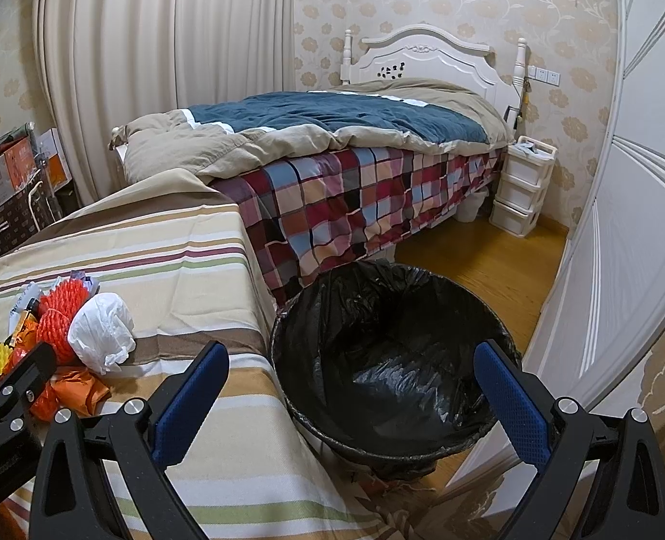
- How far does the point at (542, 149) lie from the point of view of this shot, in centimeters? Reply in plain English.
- The distance from the camera to the point at (542, 149) is 141.0 centimeters.
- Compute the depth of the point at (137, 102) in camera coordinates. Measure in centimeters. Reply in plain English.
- From where the picture was taken, the point at (137, 102) is about 141.5 centimeters away.
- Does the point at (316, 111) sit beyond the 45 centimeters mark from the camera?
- Yes.
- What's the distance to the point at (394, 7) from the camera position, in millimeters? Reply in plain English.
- Measured from the camera, the point at (394, 7) is 1657 millimeters away.
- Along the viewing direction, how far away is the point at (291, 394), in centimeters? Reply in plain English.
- The distance from the camera to the point at (291, 394) is 27.2 centimeters.
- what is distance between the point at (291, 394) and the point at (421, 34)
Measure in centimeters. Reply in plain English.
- The Euclidean distance from the point at (291, 394) to the point at (421, 34) measures 239.6 centimeters.
